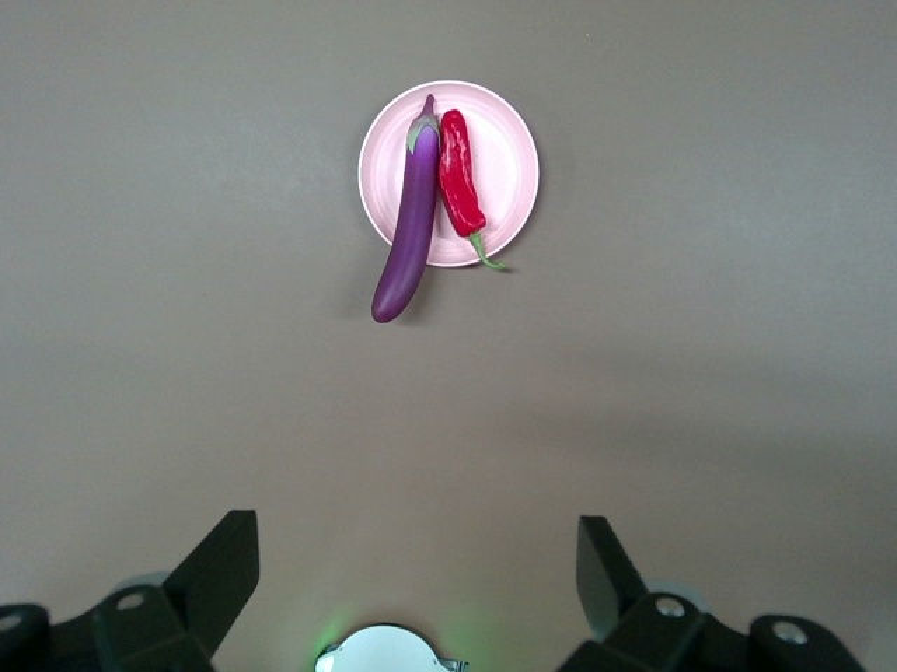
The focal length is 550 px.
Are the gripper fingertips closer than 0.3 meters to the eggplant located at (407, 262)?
no
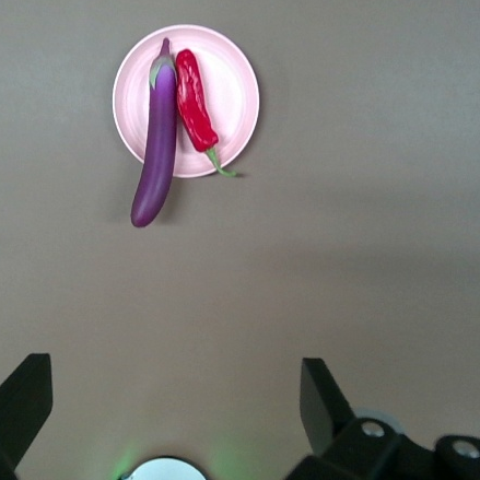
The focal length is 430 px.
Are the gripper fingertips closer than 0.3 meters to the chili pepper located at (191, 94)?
no
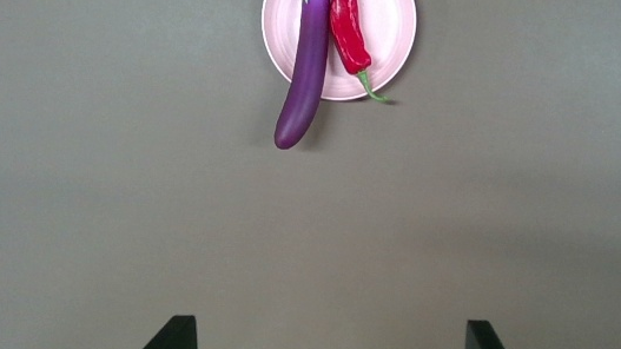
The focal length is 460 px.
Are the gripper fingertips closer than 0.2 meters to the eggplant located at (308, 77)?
no
